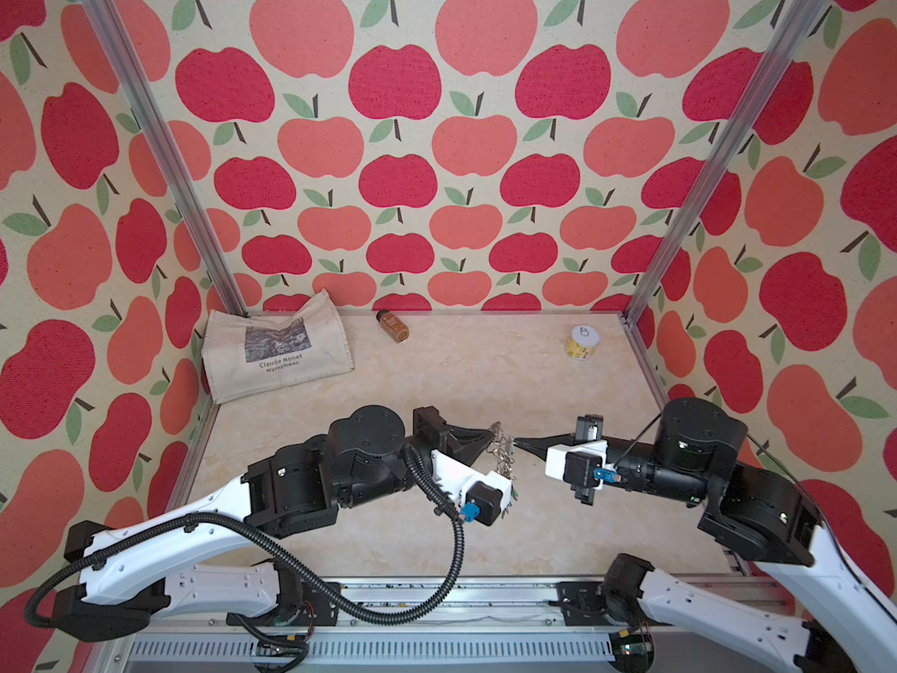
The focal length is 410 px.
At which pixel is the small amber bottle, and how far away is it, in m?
(392, 325), 1.161 m
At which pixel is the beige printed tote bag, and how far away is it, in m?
(244, 356), 1.033 m
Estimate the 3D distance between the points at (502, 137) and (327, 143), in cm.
39.0
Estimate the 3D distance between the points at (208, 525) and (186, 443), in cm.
70.6
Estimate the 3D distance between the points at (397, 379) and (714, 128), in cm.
90.8
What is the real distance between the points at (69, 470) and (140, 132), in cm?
66.9
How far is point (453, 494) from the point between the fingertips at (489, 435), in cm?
13.0
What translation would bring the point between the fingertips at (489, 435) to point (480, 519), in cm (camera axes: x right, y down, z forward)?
-3.3, 5.8, -12.8
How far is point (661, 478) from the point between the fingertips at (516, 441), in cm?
16.5
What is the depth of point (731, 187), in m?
0.888
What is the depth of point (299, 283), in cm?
120.7
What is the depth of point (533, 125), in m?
0.894
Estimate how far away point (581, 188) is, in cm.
99.5
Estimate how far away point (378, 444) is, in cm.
38.2
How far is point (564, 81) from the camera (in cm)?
82.9
